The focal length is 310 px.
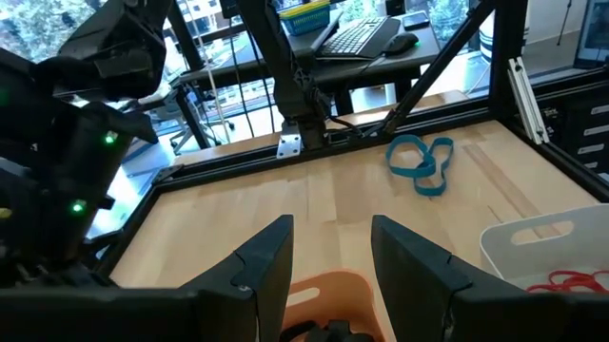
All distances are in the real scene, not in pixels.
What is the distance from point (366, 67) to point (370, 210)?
1.588 ft

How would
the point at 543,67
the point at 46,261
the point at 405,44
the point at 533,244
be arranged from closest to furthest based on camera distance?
the point at 46,261, the point at 533,244, the point at 405,44, the point at 543,67

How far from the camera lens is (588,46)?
8.078 ft

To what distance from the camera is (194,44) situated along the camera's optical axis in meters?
0.970

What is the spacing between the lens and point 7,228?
0.196m

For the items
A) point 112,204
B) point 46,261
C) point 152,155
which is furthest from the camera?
point 152,155

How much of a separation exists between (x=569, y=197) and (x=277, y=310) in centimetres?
46.7

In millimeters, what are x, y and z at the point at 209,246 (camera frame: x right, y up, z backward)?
(-156, -116, -494)

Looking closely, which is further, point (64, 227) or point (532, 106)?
point (532, 106)

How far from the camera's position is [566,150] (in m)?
0.594

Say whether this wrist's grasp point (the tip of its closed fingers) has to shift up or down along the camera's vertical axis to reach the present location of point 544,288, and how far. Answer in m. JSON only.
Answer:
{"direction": "down", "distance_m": 0.095}

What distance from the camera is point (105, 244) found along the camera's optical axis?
0.530m

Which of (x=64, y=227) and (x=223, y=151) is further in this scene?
(x=223, y=151)

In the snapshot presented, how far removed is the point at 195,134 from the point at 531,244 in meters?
2.277

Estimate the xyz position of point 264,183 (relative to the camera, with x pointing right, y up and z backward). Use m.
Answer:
(-0.084, -0.019, -0.603)

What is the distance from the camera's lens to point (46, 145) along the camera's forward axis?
0.210 m

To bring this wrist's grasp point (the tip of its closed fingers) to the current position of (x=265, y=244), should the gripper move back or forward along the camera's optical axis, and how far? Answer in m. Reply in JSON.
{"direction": "back", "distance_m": 0.030}

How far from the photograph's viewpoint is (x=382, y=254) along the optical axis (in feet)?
0.306

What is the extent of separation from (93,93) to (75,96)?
0.016 metres

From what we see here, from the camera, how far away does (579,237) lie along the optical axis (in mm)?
294

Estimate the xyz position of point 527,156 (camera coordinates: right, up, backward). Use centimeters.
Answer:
(34.3, 2.8, -47.6)

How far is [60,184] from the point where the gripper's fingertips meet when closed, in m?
0.212

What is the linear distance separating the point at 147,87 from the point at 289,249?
231 millimetres

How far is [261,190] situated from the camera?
23.11 inches

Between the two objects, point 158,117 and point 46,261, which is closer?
point 46,261

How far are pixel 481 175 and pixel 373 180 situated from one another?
0.165 meters

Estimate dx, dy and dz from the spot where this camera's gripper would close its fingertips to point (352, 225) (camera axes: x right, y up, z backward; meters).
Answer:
(0.056, -0.056, -0.342)
